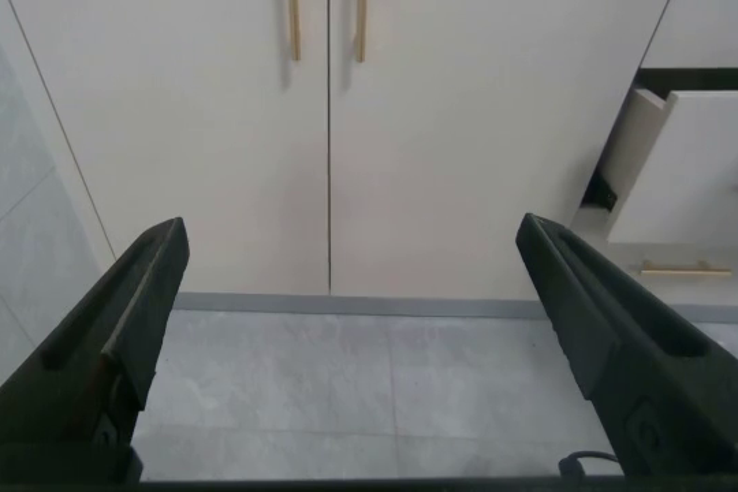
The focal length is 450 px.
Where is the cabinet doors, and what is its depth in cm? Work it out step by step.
Location: (228, 137)
Endpoints: (73, 146), (327, 146)
Apparent size = 327 − 73 = 254 px
Actual size ≈ 38.9 cm
Depth = focal length × actual size ÷ apparent size = 450 × 38.9 ÷ 254 = 68.9 cm
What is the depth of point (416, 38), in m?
0.559
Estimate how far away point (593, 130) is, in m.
0.628
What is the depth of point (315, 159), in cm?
68.2
